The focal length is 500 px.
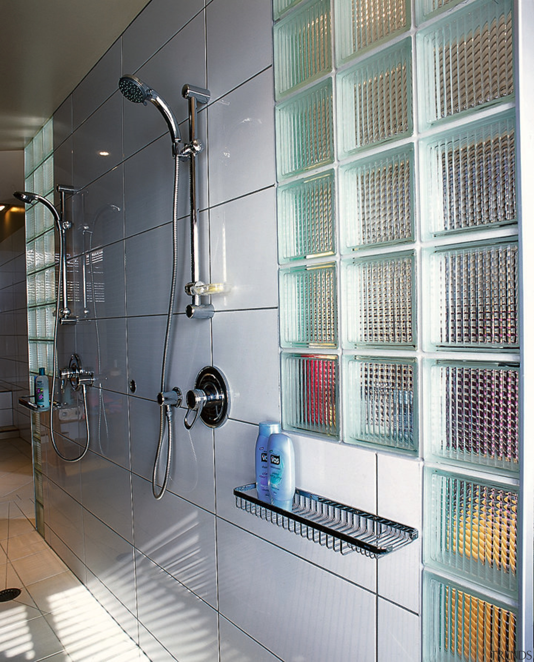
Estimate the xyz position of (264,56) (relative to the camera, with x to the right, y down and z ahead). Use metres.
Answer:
(-0.01, -0.70, 1.27)

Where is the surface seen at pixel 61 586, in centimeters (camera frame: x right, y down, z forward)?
(-100, 125, 245)

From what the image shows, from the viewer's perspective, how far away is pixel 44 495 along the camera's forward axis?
2943 mm

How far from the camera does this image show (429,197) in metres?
0.92

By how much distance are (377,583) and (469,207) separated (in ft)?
2.48

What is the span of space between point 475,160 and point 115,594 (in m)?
2.17

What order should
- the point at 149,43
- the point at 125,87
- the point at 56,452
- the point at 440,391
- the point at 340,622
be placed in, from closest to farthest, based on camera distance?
the point at 440,391, the point at 340,622, the point at 125,87, the point at 149,43, the point at 56,452

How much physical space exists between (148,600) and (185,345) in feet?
3.40

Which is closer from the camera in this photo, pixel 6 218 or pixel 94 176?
pixel 94 176

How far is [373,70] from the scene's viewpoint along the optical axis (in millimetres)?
1022

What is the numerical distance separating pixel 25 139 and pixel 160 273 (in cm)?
188

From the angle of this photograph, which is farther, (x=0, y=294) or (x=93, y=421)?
(x=0, y=294)

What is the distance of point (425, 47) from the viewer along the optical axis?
92 cm

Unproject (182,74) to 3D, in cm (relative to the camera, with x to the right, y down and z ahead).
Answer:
(-27, -82, 160)

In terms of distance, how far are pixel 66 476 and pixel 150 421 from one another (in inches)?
43.0

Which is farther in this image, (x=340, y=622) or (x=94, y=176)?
(x=94, y=176)

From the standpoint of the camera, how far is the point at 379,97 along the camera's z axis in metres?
1.01

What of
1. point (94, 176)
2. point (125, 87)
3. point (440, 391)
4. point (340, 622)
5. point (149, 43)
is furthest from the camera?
point (94, 176)

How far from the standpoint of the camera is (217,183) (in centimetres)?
145

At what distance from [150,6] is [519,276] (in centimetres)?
163

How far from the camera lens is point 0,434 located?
5562 mm

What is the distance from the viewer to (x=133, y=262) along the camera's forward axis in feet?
6.29

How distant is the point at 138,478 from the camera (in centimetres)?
194
